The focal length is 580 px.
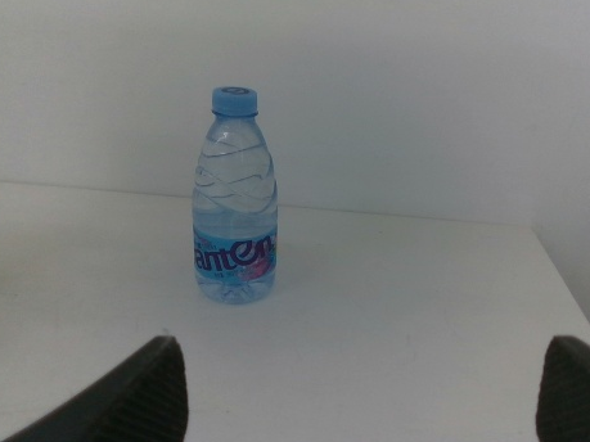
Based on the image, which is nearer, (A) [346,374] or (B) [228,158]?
(A) [346,374]

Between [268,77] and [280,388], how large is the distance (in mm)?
332

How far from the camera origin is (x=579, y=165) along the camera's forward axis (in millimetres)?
599

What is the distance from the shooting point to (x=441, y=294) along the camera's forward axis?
1.642 ft

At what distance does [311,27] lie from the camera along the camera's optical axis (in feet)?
1.858

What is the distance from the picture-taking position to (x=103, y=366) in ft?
1.281

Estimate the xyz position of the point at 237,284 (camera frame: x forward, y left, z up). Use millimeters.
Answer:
(455, 45, -50)

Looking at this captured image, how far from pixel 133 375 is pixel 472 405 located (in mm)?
324

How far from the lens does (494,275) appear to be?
1.767 ft

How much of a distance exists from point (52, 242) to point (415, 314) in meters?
0.334

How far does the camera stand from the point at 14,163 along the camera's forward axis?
2.170 ft

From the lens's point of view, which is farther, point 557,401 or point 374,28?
point 374,28

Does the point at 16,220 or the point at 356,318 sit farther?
the point at 16,220

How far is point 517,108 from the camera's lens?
1.905ft

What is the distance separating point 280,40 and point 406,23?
12.3cm

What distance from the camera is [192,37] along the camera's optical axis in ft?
1.909

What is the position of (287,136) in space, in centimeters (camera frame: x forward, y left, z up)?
(61.7, 0.8, 8.9)

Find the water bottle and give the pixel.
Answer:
[237,198]
